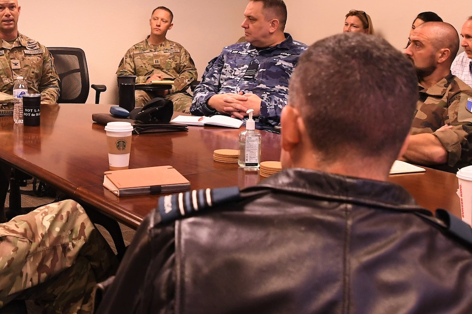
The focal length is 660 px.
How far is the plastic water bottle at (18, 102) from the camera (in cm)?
346.5
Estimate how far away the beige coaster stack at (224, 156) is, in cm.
240.2
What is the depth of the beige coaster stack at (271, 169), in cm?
219.5
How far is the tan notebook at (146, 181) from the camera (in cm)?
199.5
